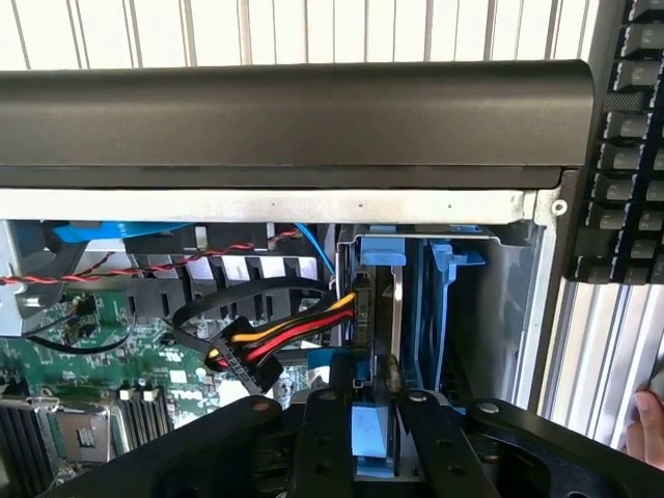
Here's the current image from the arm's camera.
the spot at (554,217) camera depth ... 12.7cm
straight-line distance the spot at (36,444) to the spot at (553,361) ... 46.7cm
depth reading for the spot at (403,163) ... 12.4cm
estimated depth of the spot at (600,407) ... 34.3cm
